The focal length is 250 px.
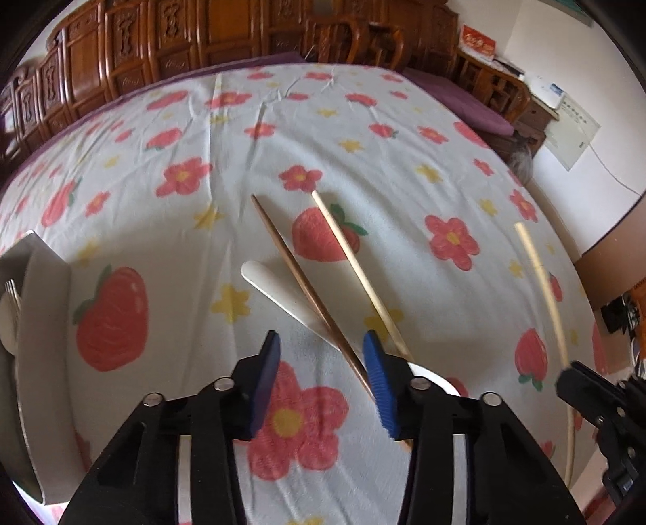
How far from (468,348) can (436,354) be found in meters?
0.03

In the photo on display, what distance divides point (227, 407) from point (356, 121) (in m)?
0.31

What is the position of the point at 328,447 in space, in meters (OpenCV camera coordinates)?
(0.003, 0.092, 0.110)

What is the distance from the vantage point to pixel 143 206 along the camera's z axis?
0.560 ft

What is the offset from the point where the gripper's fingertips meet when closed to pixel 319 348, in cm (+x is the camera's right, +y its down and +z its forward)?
(-0.1, 0.7, 0.5)

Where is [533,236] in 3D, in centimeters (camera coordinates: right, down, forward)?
(24.7, -4.5, 20.9)

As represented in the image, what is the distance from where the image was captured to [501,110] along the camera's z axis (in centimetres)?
72.4

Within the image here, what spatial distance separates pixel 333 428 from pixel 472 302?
13.0 cm

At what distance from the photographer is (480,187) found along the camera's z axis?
23.1 centimetres

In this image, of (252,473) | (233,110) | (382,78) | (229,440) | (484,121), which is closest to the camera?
(229,440)

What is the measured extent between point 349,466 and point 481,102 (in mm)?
1287

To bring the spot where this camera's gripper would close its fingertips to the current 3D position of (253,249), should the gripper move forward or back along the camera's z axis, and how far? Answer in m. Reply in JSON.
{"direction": "forward", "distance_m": 0.030}

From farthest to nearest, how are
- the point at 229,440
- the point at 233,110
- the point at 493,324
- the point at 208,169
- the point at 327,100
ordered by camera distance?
the point at 327,100 → the point at 233,110 → the point at 208,169 → the point at 493,324 → the point at 229,440

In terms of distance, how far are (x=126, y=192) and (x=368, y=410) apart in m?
0.27

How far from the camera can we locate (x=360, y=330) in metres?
0.14

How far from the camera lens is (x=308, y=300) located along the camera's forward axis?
148 millimetres

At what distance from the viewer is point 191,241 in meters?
0.16

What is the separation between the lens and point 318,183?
196 mm

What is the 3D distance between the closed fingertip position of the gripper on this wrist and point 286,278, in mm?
46

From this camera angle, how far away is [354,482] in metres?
0.10

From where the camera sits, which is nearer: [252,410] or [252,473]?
[252,410]

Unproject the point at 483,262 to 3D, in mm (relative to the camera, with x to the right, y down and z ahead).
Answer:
(137, -10, 179)

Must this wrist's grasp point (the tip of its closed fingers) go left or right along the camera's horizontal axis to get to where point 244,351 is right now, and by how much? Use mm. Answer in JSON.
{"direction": "left", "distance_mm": 44}

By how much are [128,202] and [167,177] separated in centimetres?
4.5

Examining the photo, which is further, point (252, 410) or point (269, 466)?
point (269, 466)

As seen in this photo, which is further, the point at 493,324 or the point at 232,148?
the point at 232,148

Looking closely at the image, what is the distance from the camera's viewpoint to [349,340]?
0.14m
